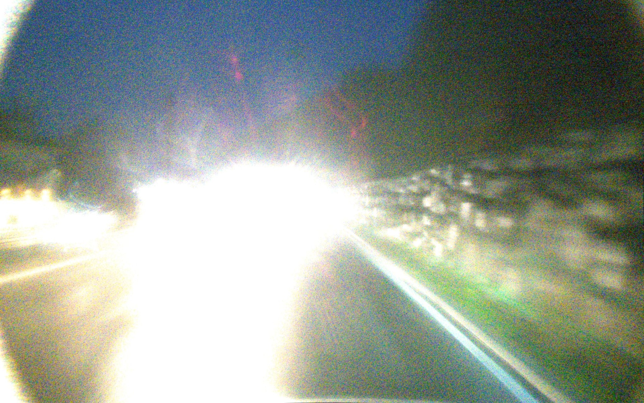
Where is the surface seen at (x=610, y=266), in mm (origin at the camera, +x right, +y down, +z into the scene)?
(2894, 664, 5528)

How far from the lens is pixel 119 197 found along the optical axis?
247ft

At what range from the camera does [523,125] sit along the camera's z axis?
1877 centimetres

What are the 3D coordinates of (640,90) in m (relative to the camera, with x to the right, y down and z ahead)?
(6.96, -2.28, 12.04)

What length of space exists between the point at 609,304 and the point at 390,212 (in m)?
15.7

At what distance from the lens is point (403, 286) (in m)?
10.0

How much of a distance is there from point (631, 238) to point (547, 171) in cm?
229

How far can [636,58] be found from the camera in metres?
11.8

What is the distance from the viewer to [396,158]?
46.2 m

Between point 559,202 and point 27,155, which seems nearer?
point 559,202

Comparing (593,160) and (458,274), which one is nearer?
(593,160)

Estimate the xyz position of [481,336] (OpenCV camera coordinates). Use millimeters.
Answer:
(1757, 1498, 6176)

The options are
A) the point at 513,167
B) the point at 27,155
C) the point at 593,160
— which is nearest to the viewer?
the point at 593,160

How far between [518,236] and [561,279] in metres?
1.59

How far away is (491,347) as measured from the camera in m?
5.97

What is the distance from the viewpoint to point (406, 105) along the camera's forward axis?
124 ft

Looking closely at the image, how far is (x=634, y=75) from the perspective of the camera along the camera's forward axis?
12.2m

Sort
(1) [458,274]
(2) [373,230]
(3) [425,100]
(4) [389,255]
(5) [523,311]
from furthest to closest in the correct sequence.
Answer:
(3) [425,100] → (2) [373,230] → (4) [389,255] → (1) [458,274] → (5) [523,311]

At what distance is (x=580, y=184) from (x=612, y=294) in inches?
55.3

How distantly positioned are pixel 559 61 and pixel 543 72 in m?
1.27

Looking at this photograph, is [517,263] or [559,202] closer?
[559,202]

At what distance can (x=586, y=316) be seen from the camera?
5749 millimetres

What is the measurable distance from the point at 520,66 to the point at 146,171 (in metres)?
66.5
